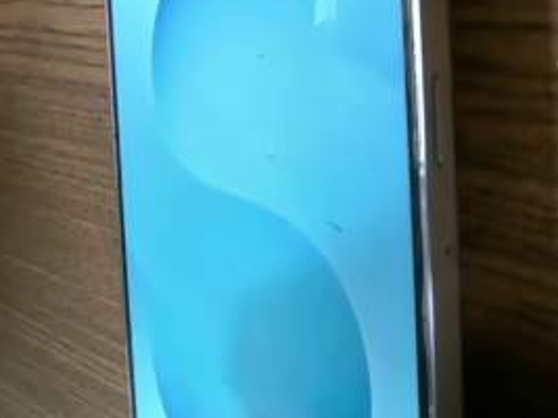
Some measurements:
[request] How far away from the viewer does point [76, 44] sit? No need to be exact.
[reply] 15 cm.
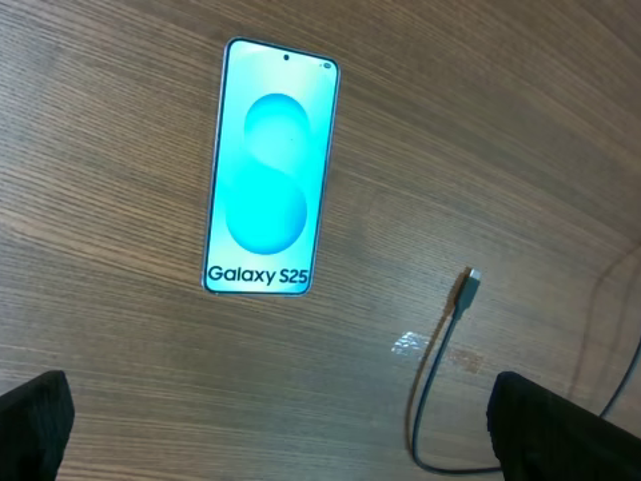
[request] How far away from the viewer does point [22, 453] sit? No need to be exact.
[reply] 7 cm.
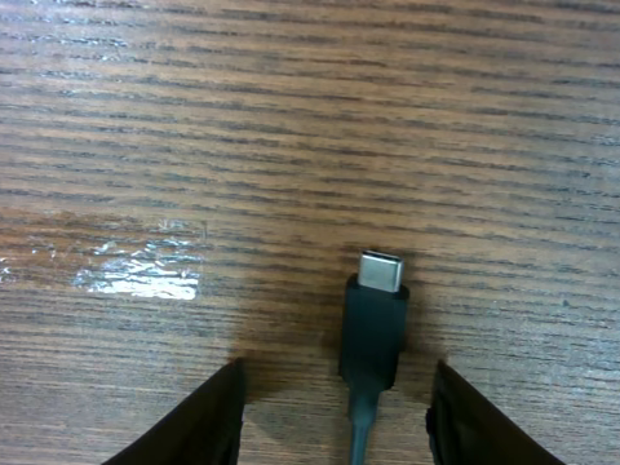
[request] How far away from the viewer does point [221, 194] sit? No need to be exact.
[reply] 8 cm.
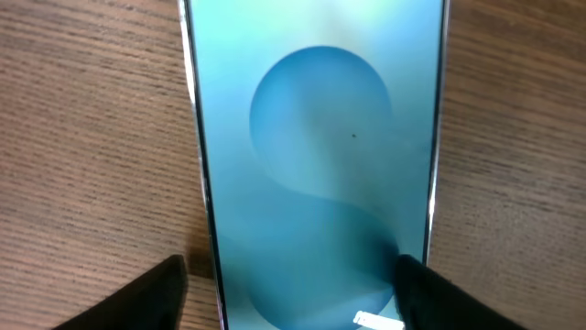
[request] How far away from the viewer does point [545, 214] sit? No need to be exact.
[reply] 11 cm.
